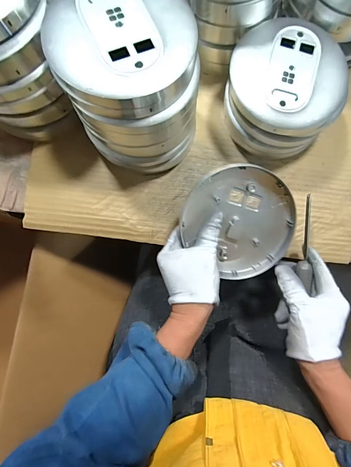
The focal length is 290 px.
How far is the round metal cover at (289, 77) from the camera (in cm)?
33.7
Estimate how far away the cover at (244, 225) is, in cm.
34.8
